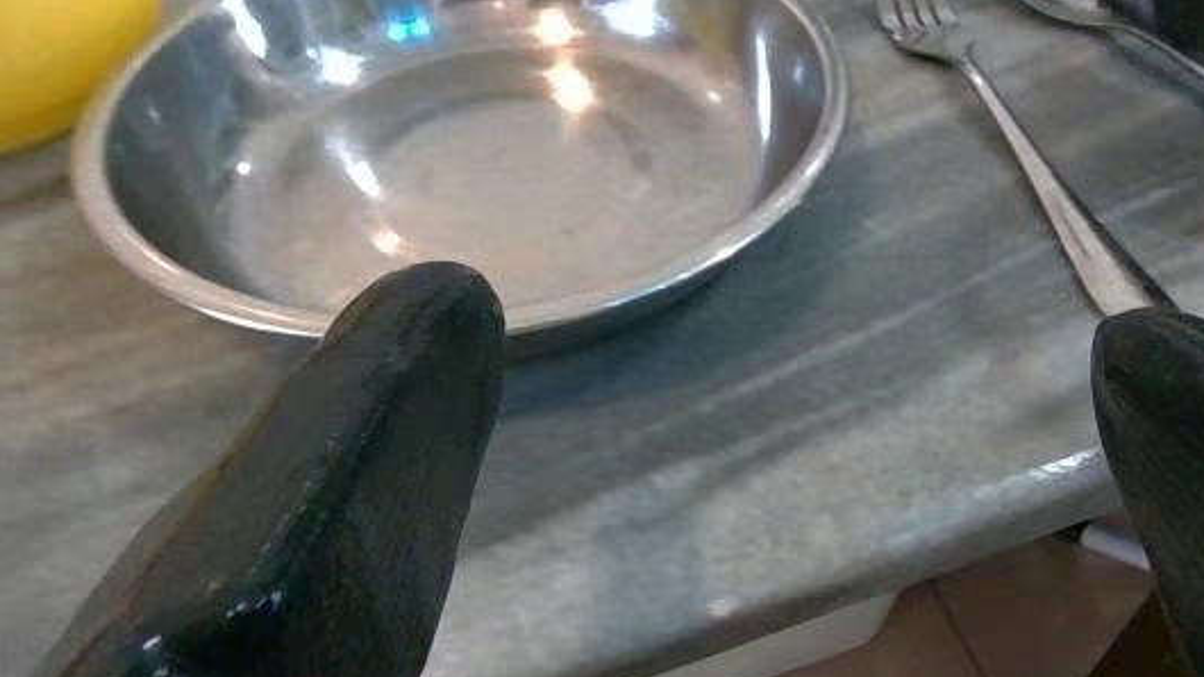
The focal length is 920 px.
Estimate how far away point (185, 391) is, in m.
0.18
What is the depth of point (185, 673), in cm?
5.3
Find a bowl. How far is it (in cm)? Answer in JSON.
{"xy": [571, 110], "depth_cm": 24.0}
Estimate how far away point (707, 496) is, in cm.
16.6
